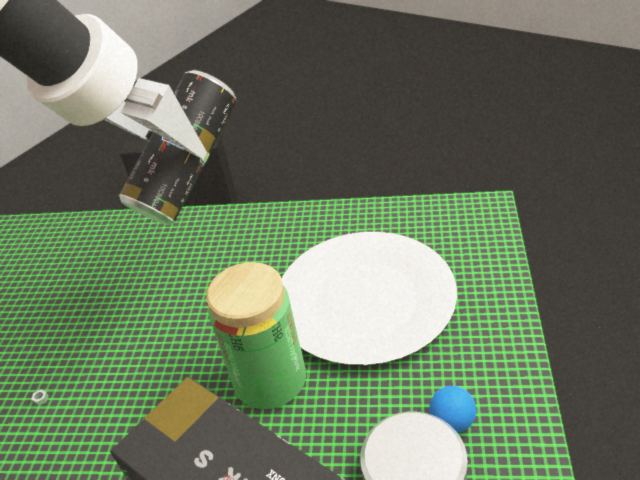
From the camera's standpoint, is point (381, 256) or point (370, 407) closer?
point (370, 407)

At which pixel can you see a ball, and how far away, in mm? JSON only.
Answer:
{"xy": [454, 407], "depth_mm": 561}

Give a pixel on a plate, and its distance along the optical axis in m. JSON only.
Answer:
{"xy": [369, 297], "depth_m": 0.712}

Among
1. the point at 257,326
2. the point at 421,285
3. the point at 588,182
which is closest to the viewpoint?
the point at 257,326

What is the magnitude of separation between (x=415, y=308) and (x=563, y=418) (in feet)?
3.62

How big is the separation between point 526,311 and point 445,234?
14.2 centimetres

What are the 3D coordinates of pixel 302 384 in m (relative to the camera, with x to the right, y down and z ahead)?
(-0.016, 0.136, 0.633)

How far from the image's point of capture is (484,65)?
2930 millimetres

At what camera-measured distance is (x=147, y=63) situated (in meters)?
3.27

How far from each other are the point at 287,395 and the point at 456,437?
0.524ft

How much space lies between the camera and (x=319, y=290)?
72.9cm

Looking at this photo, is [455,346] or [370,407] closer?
[370,407]

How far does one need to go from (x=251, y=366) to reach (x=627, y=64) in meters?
2.71

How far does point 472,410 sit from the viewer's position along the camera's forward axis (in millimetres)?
566

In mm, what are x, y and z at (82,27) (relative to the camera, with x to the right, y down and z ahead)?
(-167, -149, 472)

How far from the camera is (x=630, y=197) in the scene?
217.5 centimetres

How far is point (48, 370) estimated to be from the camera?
69.7cm

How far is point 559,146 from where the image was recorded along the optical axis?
2426mm

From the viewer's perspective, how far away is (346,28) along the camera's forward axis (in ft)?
11.10
